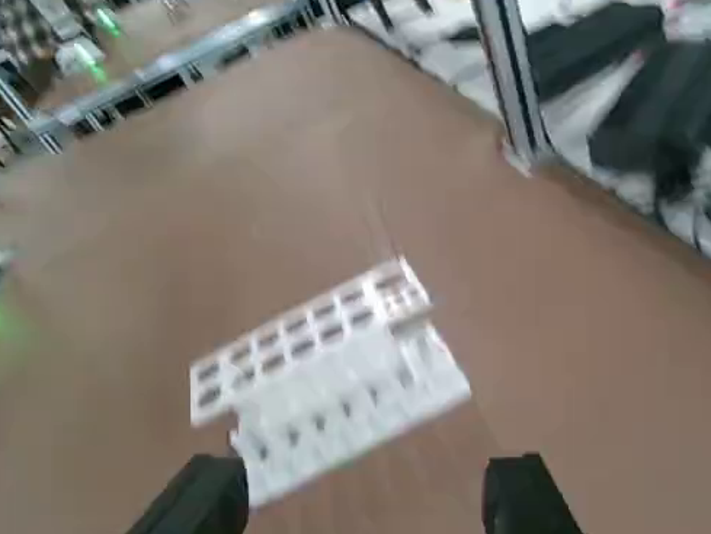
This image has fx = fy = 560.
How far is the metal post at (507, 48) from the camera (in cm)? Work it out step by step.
Physical size ~ 4.8 cm
Edges: (486, 53), (525, 44)
Apparent size = sqrt((525 - 486)**2 + (53 - 44)**2) = 40 px
Distance from the camera = focal length * physical size / apparent size = 560 * 4.8 / 40 = 67.2 cm
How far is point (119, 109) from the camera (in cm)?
229.1
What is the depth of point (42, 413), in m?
0.71
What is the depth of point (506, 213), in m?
0.69
